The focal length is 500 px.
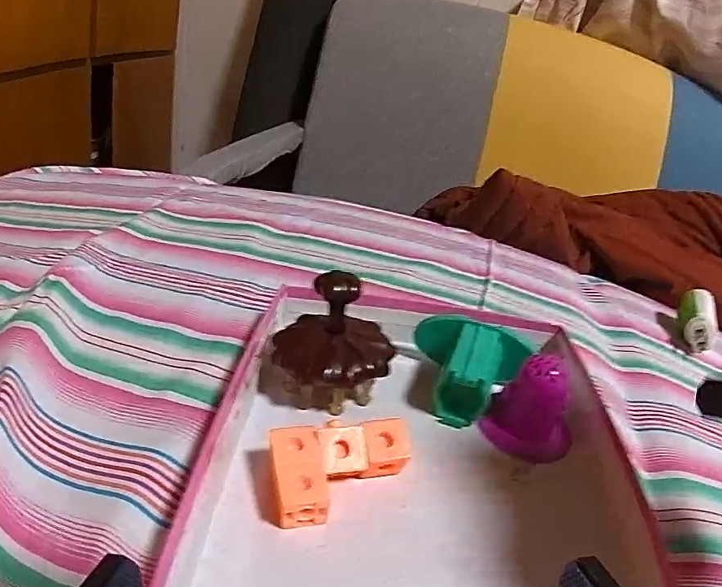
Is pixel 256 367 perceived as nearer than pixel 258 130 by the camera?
Yes

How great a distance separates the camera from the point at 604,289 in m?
0.489

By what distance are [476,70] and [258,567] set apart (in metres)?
1.031

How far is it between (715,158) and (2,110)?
145.3 centimetres

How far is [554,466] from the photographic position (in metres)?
0.237

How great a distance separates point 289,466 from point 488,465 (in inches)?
4.07

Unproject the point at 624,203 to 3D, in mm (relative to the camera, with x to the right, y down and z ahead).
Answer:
(420, -166, 727)

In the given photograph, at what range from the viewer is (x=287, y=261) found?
0.417 metres

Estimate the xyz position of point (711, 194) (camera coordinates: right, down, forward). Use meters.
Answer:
(0.561, -0.197, 0.663)

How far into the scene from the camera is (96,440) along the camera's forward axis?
0.217m

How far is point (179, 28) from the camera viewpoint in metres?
1.275

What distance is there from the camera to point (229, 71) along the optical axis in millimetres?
1322

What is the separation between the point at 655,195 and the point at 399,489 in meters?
0.733

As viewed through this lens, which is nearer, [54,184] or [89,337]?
[89,337]

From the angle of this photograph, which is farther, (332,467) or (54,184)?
(54,184)

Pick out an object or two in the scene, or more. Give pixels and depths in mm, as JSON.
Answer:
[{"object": "brown toy", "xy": [332, 356], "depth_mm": 245}, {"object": "pink-rimmed white tray", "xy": [224, 411], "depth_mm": 210}]

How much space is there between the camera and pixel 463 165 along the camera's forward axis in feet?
3.336

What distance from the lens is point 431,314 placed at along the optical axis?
0.323m
